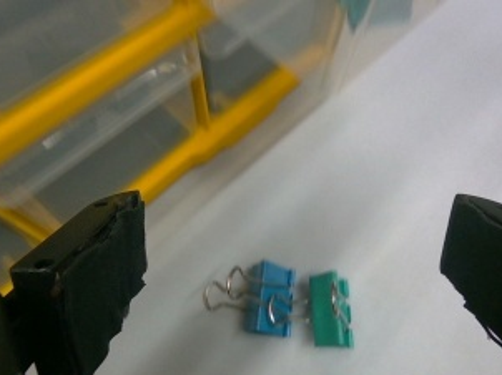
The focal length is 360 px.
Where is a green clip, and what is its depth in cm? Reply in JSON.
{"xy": [329, 311], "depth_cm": 21.1}
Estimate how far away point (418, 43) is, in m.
0.329
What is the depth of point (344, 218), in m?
0.255
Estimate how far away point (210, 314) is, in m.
0.224
